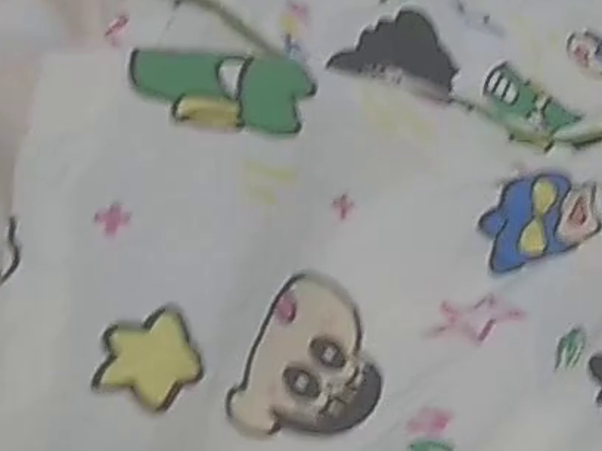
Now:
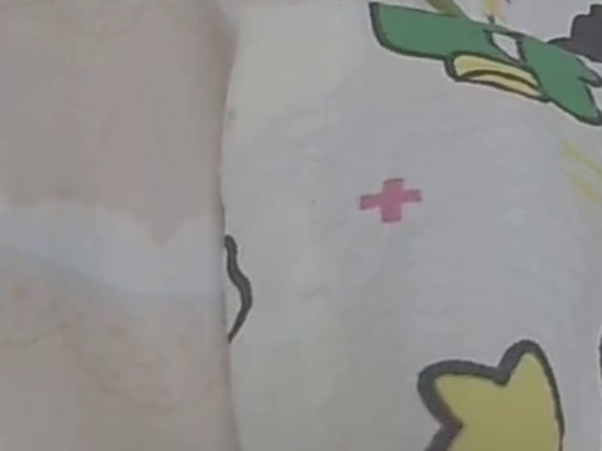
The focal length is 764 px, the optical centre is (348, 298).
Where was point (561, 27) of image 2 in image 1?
[349, 40]
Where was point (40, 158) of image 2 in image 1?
out of view
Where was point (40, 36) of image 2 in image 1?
out of view
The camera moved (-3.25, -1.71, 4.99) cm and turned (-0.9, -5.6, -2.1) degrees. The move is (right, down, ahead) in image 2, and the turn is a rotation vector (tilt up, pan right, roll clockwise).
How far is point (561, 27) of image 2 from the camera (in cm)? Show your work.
Same point in image 1: (349, 40)
Lens distortion: too large to triangulate
Depth ≈ 21.2 cm
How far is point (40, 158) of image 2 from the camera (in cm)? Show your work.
Same point in image 1: out of view, so can't triangulate
Depth ≈ 13.7 cm
